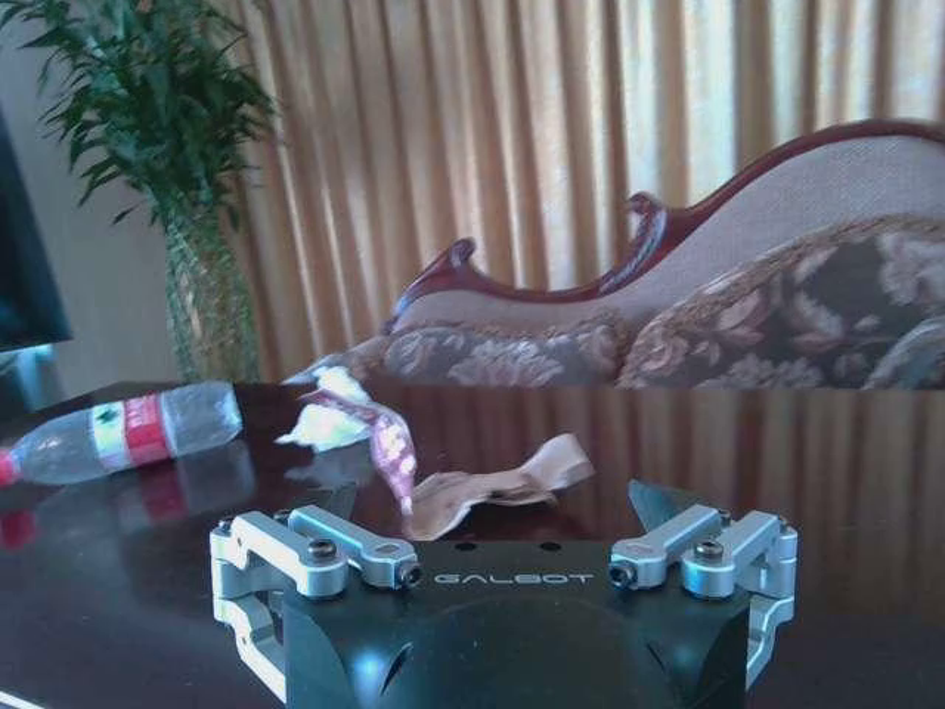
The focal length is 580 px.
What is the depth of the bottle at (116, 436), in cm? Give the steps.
Real span ~ 5.9 cm
Edge pixels: (108, 404), (125, 468)
Span in pixels = sqrt((125 - 108)**2 + (468 - 404)**2) = 66 px
Depth = focal length * real span / span in pixels = 580 * 5.9 / 66 = 51.8 cm
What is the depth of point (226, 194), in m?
2.200
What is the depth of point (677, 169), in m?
2.039
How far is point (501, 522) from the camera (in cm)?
36.4
